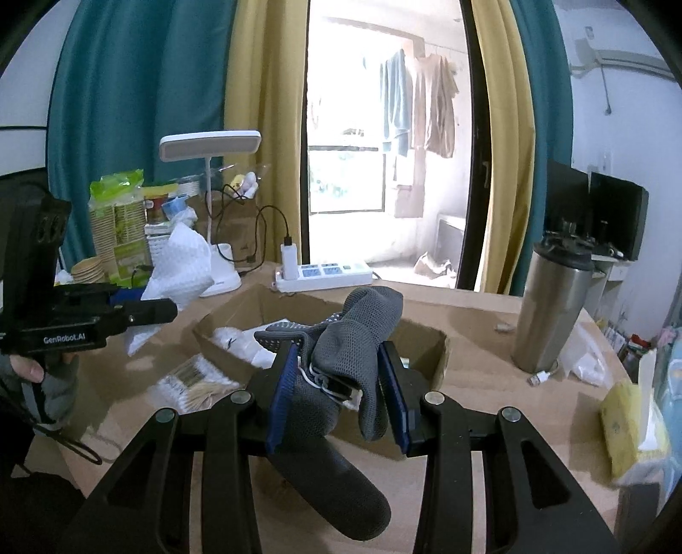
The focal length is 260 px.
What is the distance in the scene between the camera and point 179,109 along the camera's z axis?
0.529m

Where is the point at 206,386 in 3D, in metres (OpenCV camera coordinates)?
(-0.137, 0.113, 0.235)

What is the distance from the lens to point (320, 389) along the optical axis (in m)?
0.106

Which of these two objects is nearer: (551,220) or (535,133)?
(535,133)

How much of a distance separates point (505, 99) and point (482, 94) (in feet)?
0.921

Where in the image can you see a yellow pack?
(627, 431)

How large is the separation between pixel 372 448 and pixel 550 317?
0.783 feet

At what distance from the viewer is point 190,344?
33.5cm

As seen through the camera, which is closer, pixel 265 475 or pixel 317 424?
pixel 317 424

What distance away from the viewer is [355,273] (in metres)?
0.507

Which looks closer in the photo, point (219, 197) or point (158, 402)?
point (158, 402)

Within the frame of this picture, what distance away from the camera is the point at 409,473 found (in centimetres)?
17.3

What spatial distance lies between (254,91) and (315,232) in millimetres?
1819

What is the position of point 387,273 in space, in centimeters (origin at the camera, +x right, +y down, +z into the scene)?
(46.1, -4.5, 240.3)

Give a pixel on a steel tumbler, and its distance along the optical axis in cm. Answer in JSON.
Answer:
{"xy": [550, 307], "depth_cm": 22.4}

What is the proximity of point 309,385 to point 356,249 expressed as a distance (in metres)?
2.448

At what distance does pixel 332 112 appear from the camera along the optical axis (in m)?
1.769

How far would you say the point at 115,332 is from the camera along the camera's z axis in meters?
0.131

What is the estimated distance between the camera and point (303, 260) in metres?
0.858
